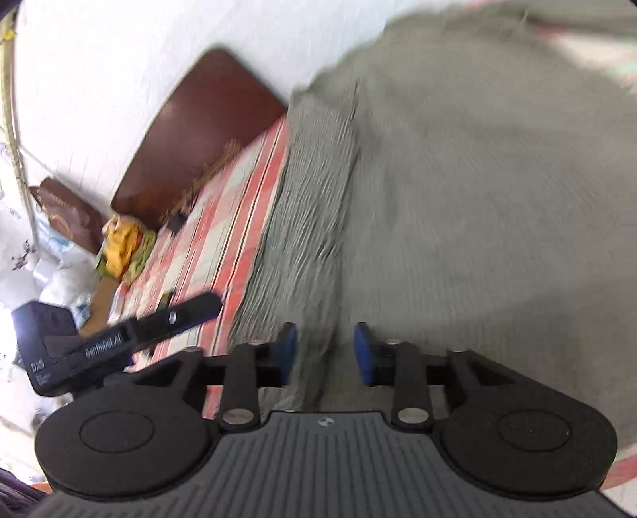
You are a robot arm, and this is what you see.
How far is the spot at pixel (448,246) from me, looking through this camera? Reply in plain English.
Estimated at 14.5 cm.
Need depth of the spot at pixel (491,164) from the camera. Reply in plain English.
Approximately 14.7 cm.
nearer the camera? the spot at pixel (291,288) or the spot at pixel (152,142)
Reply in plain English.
Pretty sure it's the spot at pixel (291,288).
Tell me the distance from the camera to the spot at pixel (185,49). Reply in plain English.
46.3 cm.
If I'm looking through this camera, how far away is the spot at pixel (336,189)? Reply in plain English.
The camera is 23.0 cm from the spot at pixel (336,189).
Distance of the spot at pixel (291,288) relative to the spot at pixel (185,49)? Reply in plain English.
Best guess: 59.2 cm.
